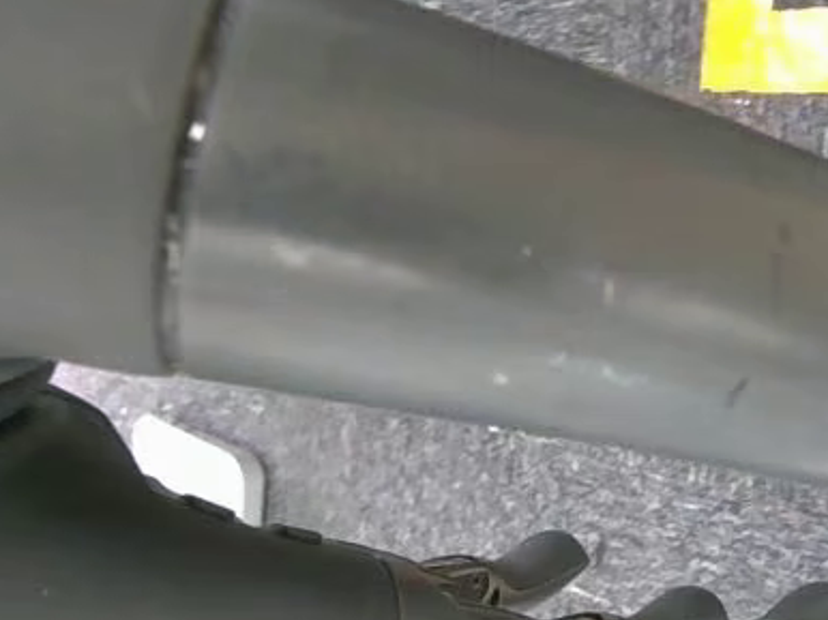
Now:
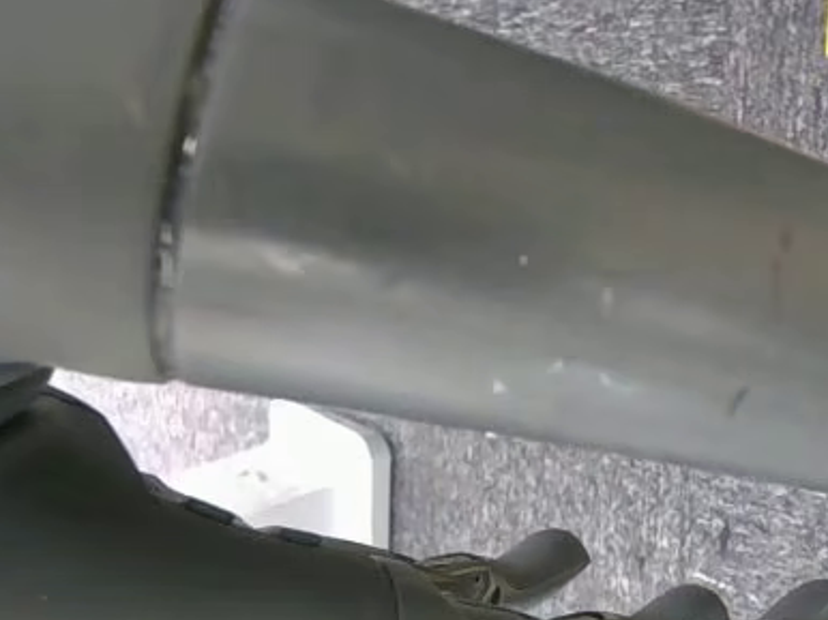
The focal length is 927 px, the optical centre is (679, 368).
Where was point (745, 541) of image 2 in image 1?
[620, 555]
